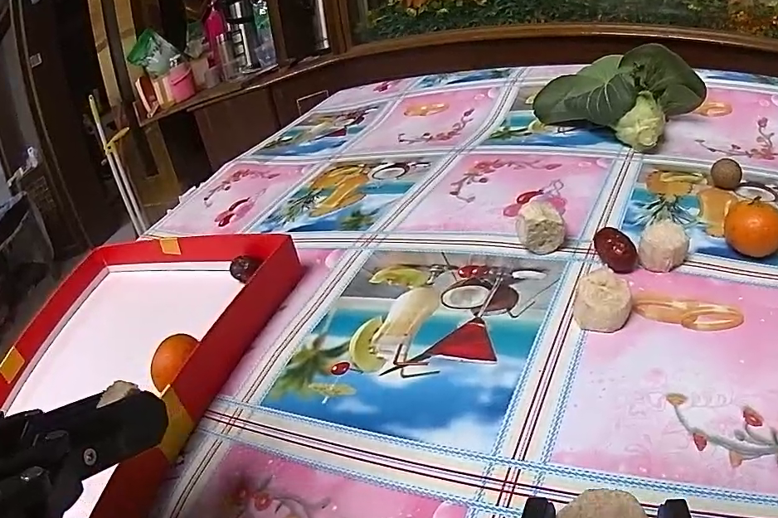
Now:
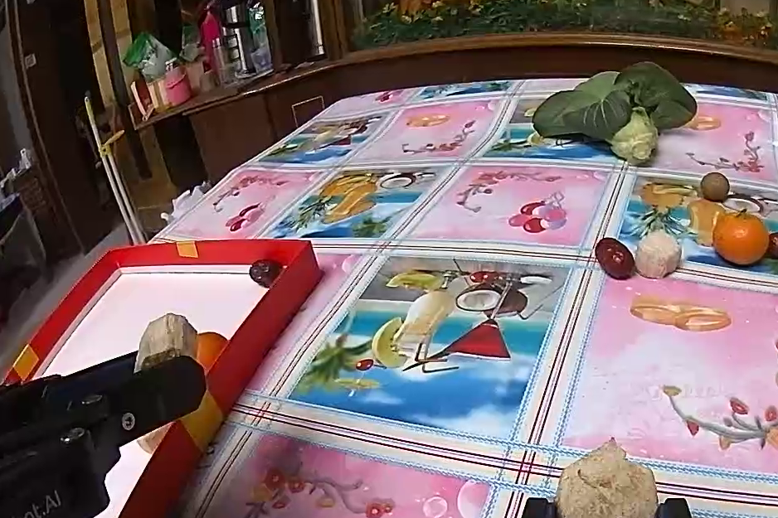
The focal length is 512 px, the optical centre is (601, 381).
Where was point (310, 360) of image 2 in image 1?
[285, 364]
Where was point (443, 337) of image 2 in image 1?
[425, 338]
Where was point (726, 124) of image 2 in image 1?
[738, 110]
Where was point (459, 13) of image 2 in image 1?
[464, 5]
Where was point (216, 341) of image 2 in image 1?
[186, 343]
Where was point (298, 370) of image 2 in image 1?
[272, 373]
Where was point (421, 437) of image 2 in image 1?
[395, 450]
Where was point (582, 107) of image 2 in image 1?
[585, 91]
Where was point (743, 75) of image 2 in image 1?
[755, 64]
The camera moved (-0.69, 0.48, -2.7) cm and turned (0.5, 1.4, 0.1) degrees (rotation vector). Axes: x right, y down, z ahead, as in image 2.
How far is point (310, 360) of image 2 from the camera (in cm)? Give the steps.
In image 1: (285, 364)
Lens distortion: too large to triangulate
Depth ≈ 24.6 cm
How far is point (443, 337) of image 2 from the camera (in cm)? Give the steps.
In image 1: (425, 338)
Lens distortion: too large to triangulate
Depth ≈ 25.7 cm
